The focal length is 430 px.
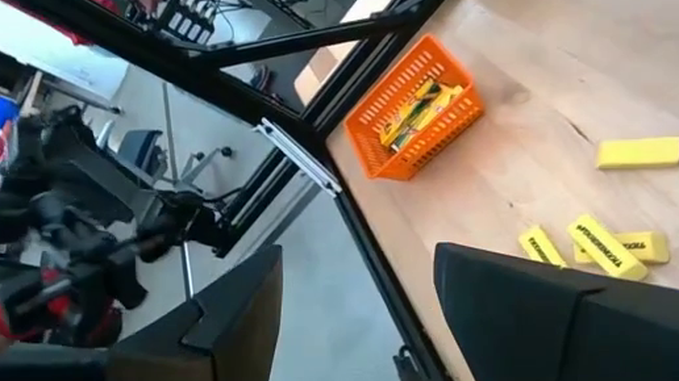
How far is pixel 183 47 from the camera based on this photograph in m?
0.519

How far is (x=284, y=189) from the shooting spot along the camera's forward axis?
715mm

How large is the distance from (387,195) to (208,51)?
0.947 ft

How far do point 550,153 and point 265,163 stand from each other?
462mm

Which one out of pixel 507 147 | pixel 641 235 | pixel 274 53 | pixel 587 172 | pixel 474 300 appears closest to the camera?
pixel 474 300

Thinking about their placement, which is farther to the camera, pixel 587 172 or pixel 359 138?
pixel 359 138

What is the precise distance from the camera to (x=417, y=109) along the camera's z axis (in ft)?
1.721

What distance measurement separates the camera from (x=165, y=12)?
1.786 metres

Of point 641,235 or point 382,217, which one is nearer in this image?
point 641,235

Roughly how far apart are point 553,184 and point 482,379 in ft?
1.172

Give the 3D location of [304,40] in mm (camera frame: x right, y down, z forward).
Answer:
(-46, -197, 558)

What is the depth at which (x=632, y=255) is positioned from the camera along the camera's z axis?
0.318 meters

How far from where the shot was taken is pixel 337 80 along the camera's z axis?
0.674 metres

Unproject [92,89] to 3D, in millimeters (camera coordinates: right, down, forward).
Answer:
(-2783, -1136, 4704)

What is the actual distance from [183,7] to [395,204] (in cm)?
165.8

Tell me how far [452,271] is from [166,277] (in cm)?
320.0

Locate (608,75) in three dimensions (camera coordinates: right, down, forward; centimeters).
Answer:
(24.4, -10.4, 39.5)

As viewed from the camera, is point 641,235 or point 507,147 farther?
point 507,147

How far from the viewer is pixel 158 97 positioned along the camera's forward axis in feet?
14.112

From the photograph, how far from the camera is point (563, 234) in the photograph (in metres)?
0.376

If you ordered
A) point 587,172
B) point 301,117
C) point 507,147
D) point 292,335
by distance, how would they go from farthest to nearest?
point 292,335, point 301,117, point 507,147, point 587,172

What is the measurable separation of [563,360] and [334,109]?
61.6 centimetres

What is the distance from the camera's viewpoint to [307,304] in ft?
5.804
